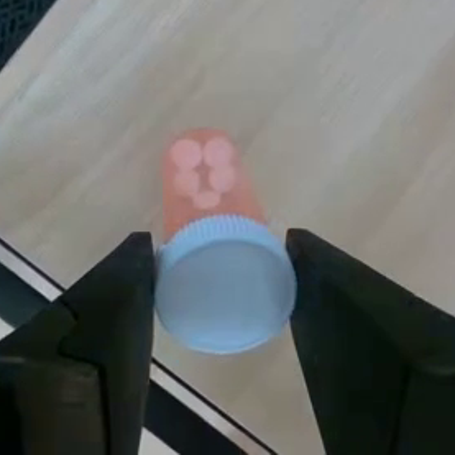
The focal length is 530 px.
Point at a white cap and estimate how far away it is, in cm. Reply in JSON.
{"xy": [225, 288], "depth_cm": 9.3}
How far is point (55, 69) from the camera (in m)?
0.157
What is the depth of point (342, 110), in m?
0.159
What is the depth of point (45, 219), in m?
0.161
